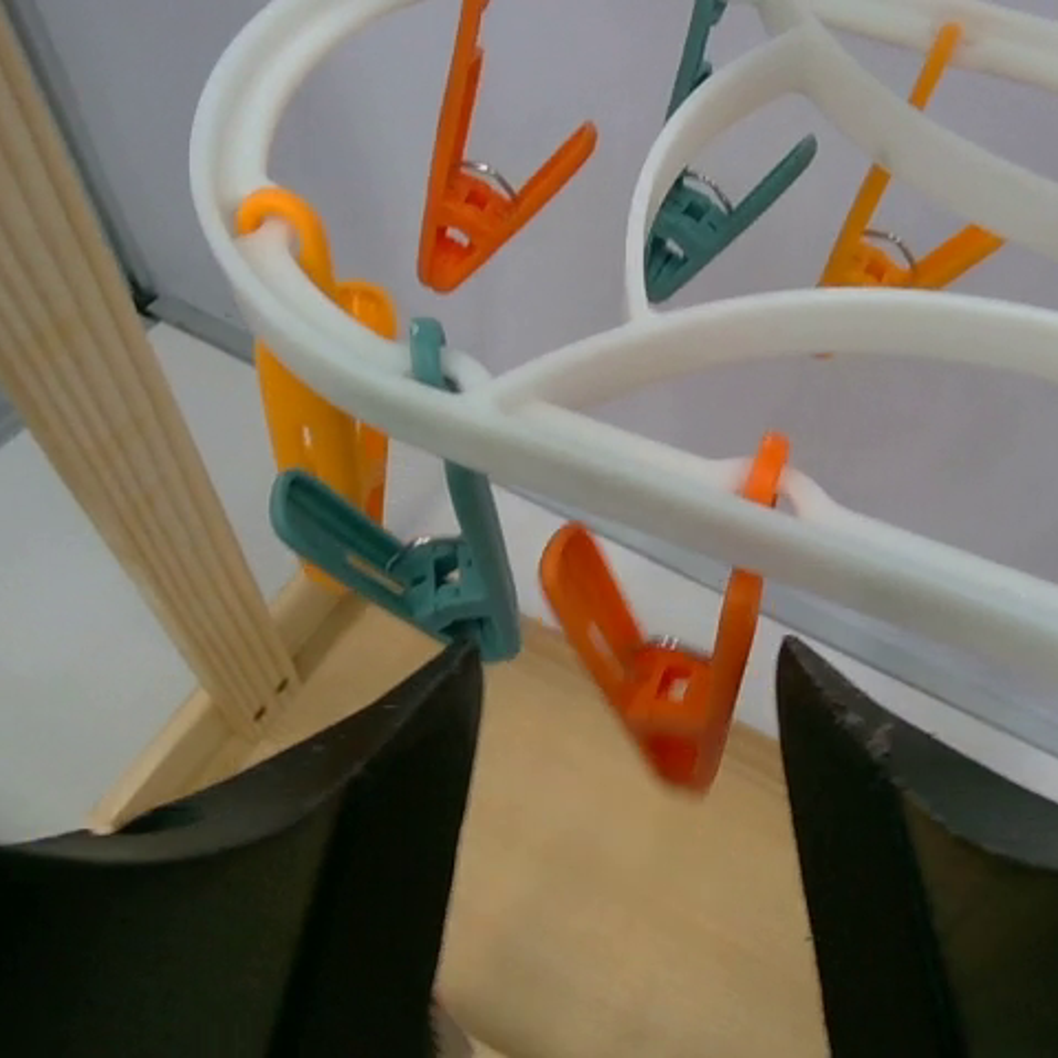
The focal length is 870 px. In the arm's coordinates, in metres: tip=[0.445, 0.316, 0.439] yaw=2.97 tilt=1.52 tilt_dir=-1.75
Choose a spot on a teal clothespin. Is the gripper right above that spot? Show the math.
Teal clothespin: at (450, 585)
Where the gripper would land: (626, 653)
Error right in the picture ≈ -0.031 m
Error up in the picture ≈ 0.010 m
Picture right, in the arm's axes = (cos(yaw), sin(yaw)) = (cos(2.97), sin(2.97)) = (-0.985, 0.171)
Picture up, in the arm's axes = (-sin(yaw), cos(yaw)) = (-0.171, -0.985)
Move = error right · picture right + error up · picture up = -0.031 · (-0.985, 0.171) + 0.010 · (-0.171, -0.985) = (0.029, -0.015) m
Target = tip + move = (0.445, 0.316) + (0.029, -0.015) = (0.474, 0.301) m
Length of the move = √(0.029² + (-0.015)²) = 0.033 m
Lined up (within 0.02 m)? 0.033 ≥ 0.02, so no
